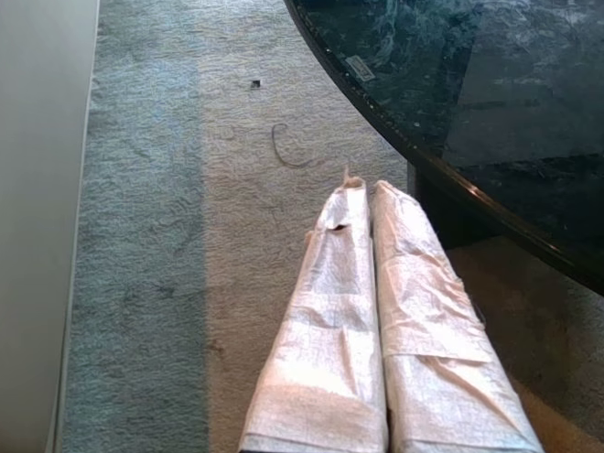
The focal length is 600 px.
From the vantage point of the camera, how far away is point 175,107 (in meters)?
0.988

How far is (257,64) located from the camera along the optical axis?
1.039 meters

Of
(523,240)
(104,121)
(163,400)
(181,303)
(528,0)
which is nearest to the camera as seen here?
(523,240)

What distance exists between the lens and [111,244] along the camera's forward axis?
0.846 metres

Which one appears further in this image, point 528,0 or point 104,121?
point 104,121

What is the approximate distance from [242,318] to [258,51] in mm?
512

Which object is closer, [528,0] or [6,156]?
[528,0]

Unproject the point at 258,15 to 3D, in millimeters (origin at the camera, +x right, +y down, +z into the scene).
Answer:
(-81, -395, 1112)

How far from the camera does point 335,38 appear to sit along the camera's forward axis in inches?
16.82

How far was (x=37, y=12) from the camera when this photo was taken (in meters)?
0.604

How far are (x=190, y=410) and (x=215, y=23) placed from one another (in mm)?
711

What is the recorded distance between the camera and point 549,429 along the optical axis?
697 millimetres

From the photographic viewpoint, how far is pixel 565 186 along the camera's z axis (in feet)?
1.151

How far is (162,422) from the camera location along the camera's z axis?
71.3 cm

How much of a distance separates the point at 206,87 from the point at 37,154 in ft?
1.623

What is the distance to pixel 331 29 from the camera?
43.2 centimetres

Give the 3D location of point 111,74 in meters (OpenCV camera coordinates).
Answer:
(-0.331, -0.263, 1.032)

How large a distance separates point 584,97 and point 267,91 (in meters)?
0.677

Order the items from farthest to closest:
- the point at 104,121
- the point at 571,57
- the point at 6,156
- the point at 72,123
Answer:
the point at 104,121 > the point at 72,123 > the point at 6,156 > the point at 571,57

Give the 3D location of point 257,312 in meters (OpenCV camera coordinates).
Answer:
(-0.059, 0.115, 0.787)

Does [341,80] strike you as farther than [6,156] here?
No

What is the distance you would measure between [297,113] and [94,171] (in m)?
0.334

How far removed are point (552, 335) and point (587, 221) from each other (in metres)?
0.477
